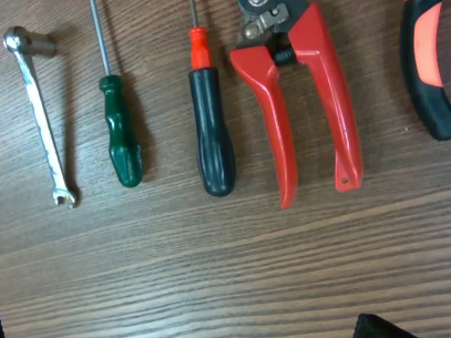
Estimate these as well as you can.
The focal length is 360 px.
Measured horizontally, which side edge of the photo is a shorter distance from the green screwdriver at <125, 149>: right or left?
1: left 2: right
1
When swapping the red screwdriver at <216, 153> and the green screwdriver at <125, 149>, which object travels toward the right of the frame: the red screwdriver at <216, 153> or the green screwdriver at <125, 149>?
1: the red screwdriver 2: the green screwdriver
2
